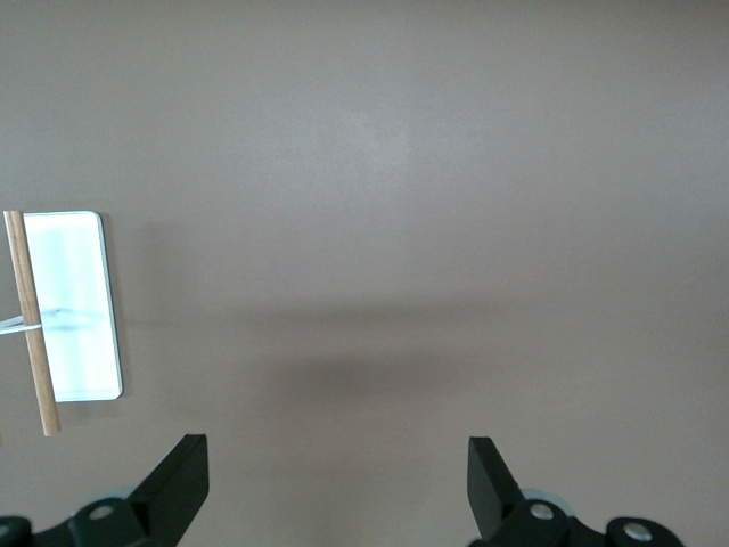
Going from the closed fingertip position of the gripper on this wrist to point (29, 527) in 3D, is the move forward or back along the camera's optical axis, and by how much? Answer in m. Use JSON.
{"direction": "back", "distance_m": 0.066}

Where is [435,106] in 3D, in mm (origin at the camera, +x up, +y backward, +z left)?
(203, -520, -80)

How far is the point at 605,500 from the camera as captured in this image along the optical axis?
597mm

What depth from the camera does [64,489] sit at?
0.591m

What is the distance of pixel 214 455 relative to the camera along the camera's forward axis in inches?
23.02

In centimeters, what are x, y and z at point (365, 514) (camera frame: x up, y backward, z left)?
(-32.2, -59.9, 0.4)

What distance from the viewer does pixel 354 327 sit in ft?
1.834

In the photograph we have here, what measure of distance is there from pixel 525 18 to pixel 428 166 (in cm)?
20.0

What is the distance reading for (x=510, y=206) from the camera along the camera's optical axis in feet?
1.764

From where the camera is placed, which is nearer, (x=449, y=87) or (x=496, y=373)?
(x=449, y=87)

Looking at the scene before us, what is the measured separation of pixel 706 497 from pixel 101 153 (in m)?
0.902

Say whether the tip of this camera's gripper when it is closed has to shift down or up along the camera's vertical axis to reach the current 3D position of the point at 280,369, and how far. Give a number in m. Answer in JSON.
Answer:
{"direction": "down", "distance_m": 0.055}

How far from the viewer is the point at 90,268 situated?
0.540m

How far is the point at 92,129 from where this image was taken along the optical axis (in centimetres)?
52.2

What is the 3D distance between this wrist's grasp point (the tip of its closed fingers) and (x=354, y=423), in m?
0.434

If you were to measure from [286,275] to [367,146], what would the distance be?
0.185 meters

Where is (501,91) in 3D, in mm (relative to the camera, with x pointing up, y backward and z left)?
(220, -518, -157)

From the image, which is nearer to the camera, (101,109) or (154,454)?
(101,109)

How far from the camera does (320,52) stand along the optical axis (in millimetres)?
510

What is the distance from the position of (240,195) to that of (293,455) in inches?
13.53

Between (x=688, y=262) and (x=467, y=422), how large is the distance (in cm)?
34.4

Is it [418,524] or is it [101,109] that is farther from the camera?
[418,524]

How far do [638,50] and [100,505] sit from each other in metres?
0.642

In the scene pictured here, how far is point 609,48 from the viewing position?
1.676 feet

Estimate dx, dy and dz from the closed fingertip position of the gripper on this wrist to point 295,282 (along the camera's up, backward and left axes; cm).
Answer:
(5.8, -38.6, 8.0)
